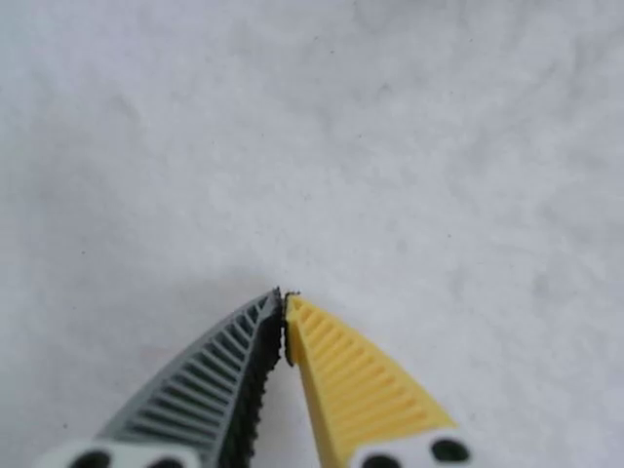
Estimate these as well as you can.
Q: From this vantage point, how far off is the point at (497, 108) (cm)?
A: The point at (497, 108) sits 14.4 centimeters from the camera.
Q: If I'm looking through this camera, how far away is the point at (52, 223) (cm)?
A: The range from the camera to the point at (52, 223) is 16.8 centimeters.
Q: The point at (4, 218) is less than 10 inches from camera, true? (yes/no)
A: yes
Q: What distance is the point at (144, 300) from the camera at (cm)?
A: The estimated depth of the point at (144, 300) from the camera is 15.7 centimeters.
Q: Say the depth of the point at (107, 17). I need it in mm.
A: Relative to the camera, the point at (107, 17) sits at a depth of 175 millimeters.
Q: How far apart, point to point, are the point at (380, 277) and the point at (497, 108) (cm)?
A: The distance of the point at (380, 277) from the point at (497, 108) is about 6.7 centimeters.
